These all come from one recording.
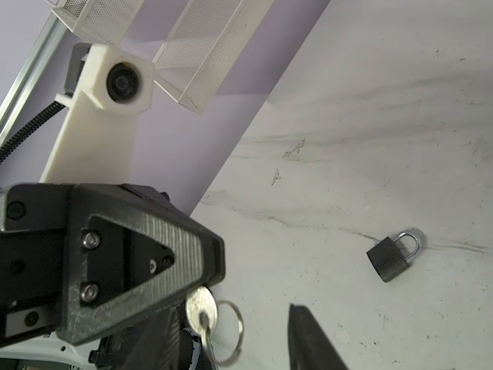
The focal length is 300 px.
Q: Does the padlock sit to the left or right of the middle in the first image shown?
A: right
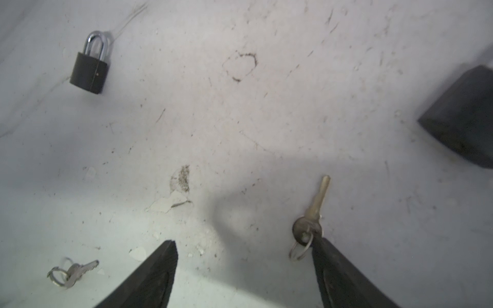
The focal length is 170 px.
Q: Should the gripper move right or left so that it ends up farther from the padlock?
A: right
